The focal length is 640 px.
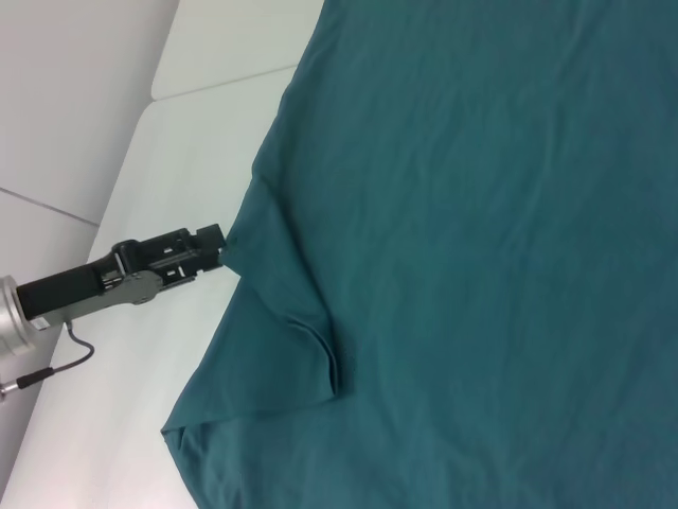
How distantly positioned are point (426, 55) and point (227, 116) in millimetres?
259

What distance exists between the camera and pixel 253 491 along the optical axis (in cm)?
44.1

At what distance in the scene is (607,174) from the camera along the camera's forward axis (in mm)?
334

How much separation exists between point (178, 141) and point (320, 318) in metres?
0.357

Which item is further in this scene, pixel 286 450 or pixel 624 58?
pixel 286 450

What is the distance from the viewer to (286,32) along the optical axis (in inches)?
24.56

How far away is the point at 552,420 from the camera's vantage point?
0.314 meters

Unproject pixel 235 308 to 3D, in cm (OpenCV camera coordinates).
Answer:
(-8.8, 4.1, 51.5)

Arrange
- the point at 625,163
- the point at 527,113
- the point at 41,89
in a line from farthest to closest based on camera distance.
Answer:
1. the point at 41,89
2. the point at 527,113
3. the point at 625,163

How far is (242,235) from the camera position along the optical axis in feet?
1.770

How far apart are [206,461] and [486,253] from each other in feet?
0.882

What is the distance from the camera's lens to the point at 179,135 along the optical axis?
2.362 ft

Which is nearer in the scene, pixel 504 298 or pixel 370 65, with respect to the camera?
pixel 504 298

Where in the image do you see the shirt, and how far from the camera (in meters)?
(477,212), 0.386 meters

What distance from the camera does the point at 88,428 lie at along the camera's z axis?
2.110 feet

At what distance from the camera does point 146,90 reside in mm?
841

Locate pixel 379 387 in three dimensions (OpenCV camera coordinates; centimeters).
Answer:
(2.1, 8.1, 39.5)

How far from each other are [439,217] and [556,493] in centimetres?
17.5
